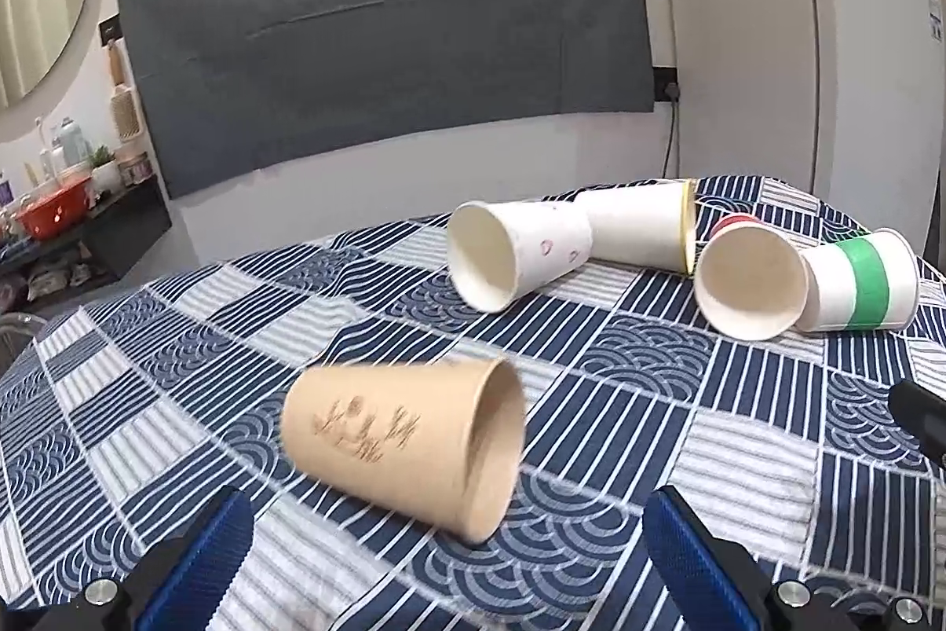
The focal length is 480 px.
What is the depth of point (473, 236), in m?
0.31
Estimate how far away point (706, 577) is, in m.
0.08
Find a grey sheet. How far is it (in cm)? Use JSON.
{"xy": [385, 25], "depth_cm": 79.8}
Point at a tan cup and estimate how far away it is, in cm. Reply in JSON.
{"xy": [404, 445], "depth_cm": 15.8}
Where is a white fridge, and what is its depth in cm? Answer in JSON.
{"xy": [801, 64], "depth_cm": 53.3}
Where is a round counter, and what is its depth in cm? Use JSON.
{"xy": [604, 630], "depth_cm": 14.3}
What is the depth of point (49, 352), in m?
0.39
